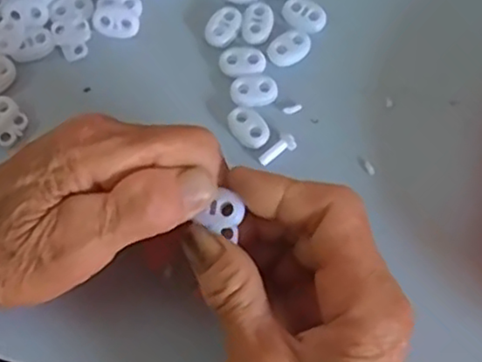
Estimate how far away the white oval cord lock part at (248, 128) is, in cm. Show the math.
Edges: (231, 110), (265, 144)
Real span ~ 2.2 cm
Span in pixels = sqrt((265 - 231)**2 + (144 - 110)**2) = 48 px
Focal length ~ 660 px
Depth = focal length * real span / span in pixels = 660 * 2.2 / 48 = 30.3 cm
